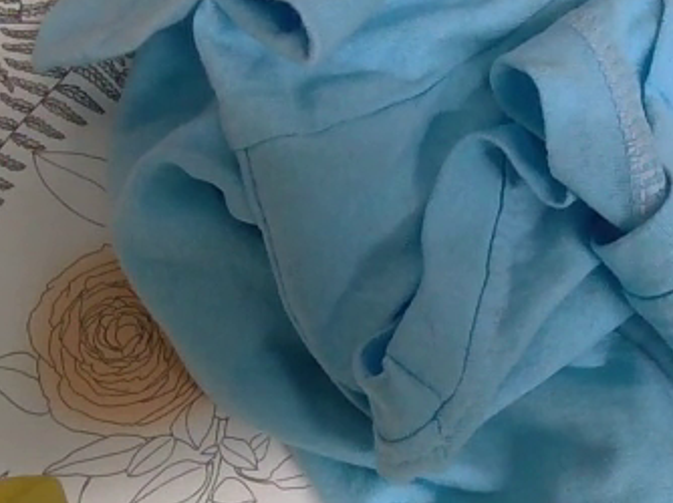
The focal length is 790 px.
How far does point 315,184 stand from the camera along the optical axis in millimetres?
154

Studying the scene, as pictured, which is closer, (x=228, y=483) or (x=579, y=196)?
(x=579, y=196)

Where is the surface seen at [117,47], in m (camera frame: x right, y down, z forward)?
(-0.045, -0.042, 0.166)

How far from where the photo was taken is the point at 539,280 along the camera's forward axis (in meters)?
0.158

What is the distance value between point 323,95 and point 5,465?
96 millimetres

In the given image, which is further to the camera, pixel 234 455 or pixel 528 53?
pixel 234 455

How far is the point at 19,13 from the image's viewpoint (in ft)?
0.601

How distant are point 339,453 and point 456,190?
0.058 m

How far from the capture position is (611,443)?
0.161 metres

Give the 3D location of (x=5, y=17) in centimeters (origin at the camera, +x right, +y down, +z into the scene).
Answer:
(-7.4, -5.3, 18.2)

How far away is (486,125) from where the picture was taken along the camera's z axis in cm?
15.9

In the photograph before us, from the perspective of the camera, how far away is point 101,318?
0.172 meters

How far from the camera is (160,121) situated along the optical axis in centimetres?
17.3

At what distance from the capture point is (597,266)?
0.535ft

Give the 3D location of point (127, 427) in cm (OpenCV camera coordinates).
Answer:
(-4.3, 3.6, 16.9)

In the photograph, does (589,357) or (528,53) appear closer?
(528,53)

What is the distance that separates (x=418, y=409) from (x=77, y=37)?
10.9 centimetres

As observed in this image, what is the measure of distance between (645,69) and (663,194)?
0.031 m

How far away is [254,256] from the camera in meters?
0.165

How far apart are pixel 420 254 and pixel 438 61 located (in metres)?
0.041

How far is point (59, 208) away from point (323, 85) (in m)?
0.065
